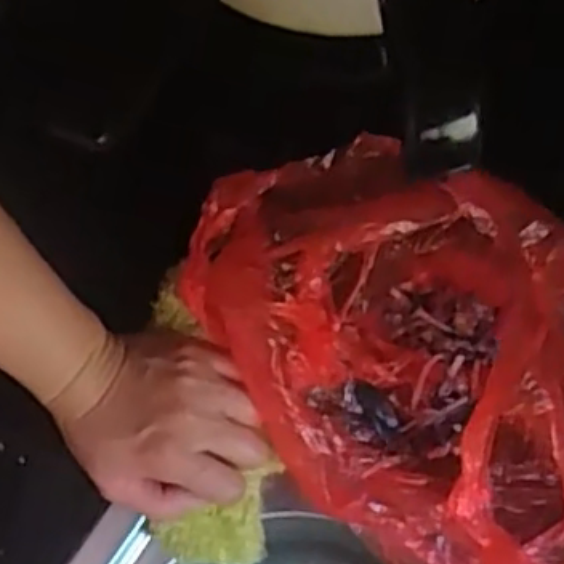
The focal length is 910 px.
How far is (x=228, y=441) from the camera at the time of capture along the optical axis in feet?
1.539

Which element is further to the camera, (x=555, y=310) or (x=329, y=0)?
(x=329, y=0)

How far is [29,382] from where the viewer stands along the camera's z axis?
0.463 metres

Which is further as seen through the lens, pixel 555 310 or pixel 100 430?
pixel 100 430

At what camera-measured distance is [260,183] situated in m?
0.452

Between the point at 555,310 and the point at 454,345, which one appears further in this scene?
the point at 454,345

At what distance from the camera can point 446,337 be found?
0.495 metres

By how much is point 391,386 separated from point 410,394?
1.2 cm

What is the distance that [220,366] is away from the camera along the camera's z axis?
0.480 meters

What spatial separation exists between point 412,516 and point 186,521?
0.403 ft

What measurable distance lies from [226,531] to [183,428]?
0.249ft

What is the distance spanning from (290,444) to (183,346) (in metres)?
0.077

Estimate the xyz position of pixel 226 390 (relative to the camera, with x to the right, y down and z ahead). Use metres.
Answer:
(-0.029, 0.056, 0.473)

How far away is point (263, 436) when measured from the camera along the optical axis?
0.486 meters

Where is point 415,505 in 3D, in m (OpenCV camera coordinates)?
(0.070, 0.116, 0.465)

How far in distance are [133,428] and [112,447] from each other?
1.4cm

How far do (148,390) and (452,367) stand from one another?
163mm

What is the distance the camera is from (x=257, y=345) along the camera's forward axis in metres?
0.450

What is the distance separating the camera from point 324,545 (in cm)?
63.5

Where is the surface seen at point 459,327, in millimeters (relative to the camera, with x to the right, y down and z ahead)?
(97, 25, 494)

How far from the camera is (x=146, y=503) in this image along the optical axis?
0.476 metres
